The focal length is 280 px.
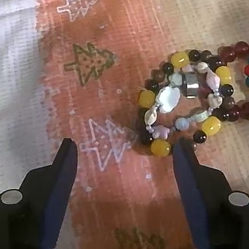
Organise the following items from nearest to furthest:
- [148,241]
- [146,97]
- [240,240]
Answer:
[240,240], [148,241], [146,97]

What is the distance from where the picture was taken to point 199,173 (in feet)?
0.311

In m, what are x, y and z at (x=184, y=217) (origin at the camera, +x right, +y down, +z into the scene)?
(0.042, 0.067, 0.188)

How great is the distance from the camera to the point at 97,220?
187 millimetres

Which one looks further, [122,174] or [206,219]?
[122,174]

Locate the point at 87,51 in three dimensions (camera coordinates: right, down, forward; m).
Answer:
(-0.031, -0.060, 0.225)

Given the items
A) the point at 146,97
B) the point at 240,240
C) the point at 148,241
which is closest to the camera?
the point at 240,240

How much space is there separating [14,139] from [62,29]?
10.4 centimetres

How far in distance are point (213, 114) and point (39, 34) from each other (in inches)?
6.47

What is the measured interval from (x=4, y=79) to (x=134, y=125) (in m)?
0.121

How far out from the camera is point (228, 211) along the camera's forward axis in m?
0.076

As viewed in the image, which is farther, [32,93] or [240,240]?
[32,93]

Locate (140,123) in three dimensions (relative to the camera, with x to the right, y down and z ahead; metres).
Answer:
(0.012, -0.001, 0.205)

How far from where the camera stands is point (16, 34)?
0.237 meters

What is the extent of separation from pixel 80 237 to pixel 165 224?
0.196 feet

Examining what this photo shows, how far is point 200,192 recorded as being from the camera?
86mm

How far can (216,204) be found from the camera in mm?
80

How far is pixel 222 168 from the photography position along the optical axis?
192 millimetres

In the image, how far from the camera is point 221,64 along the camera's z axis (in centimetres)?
19.9

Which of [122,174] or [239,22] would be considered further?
[239,22]

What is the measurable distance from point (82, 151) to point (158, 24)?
0.402ft

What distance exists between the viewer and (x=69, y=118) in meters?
0.209

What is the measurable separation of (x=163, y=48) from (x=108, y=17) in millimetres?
57
